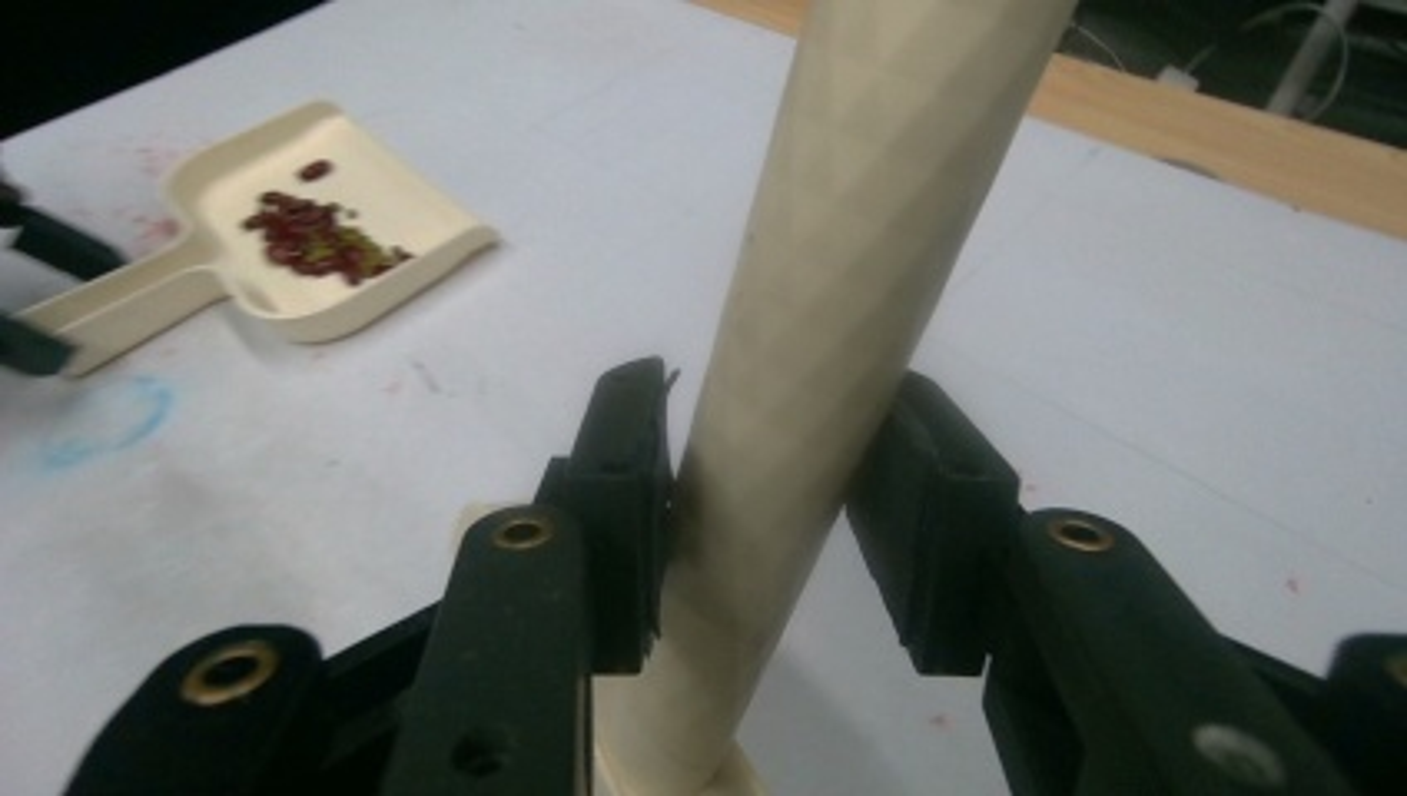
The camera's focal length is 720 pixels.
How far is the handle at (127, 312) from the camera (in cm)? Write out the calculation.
Physical span ≈ 3.1 cm
Edge pixels: (109, 276), (142, 342)
Span in pixels = √((142 - 109)² + (342 - 276)²) = 74 px
Distance = focal length · physical span / span in pixels = 720 · 3.1 / 74 = 30.2 cm
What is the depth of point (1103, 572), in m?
0.063
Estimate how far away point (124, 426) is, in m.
0.285
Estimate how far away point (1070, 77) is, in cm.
39.6
